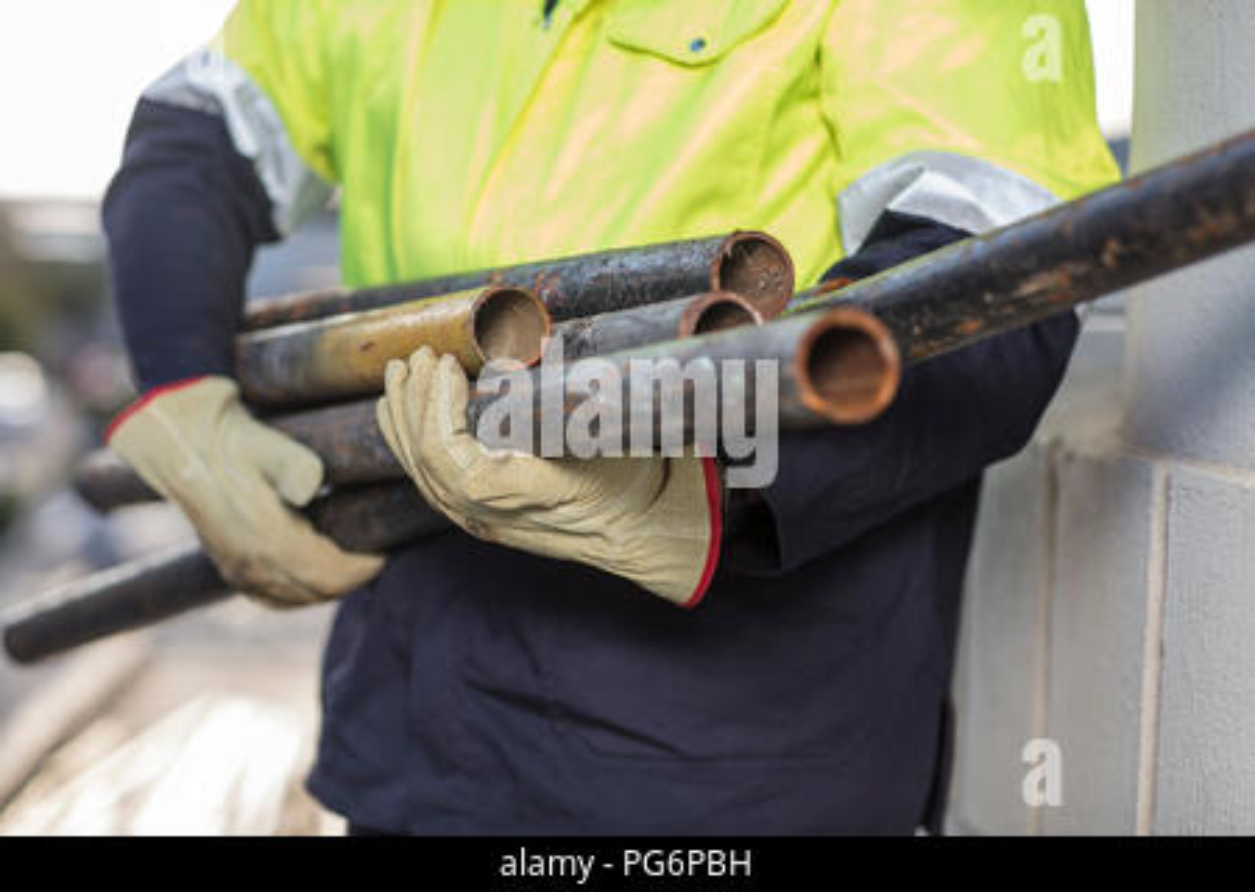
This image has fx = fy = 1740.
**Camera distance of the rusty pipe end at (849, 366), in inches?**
about 33.5 inches

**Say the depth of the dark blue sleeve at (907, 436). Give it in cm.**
about 107.2 centimetres

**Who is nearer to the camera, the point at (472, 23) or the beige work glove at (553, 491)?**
the beige work glove at (553, 491)

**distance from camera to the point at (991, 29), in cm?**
about 109.6 centimetres

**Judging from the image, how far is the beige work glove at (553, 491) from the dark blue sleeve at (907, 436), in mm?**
about 222 millimetres

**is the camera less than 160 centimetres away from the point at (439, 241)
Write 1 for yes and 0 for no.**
1

